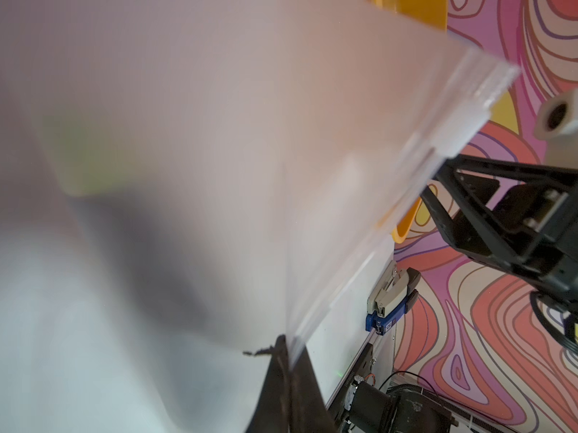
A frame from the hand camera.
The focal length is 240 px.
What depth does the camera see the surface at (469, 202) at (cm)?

17.5 cm from the camera.

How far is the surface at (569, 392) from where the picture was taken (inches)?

It's roughly 19.0 in from the lens.

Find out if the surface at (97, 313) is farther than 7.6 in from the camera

No.

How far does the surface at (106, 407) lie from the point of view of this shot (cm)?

About 12.5 cm from the camera.

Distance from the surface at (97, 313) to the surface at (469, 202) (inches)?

Best guess: 9.3 in.

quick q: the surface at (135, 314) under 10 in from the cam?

Yes.

